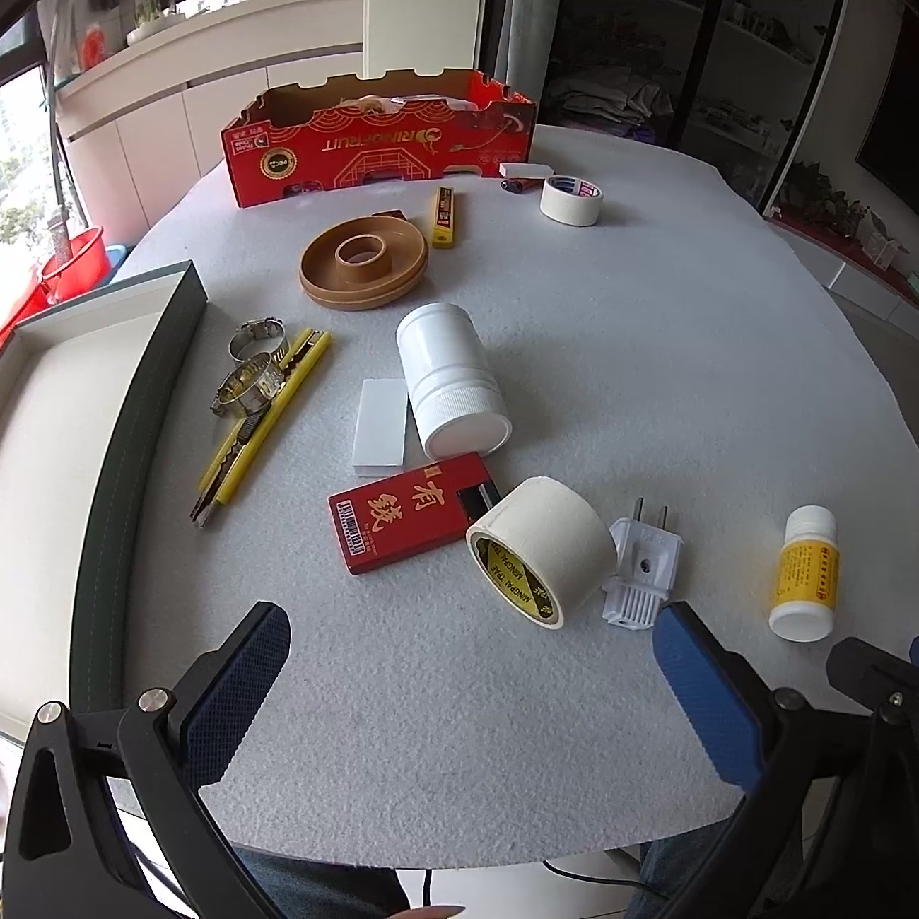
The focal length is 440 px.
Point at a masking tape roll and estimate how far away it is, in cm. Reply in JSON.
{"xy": [542, 547], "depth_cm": 13.2}
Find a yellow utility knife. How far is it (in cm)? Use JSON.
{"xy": [240, 448], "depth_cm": 18.6}
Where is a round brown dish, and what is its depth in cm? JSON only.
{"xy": [361, 263], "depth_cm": 23.4}
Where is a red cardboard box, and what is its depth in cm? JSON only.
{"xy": [302, 138], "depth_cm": 27.3}
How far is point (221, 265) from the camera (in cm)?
26.6
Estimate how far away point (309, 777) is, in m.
0.13
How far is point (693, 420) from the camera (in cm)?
22.4
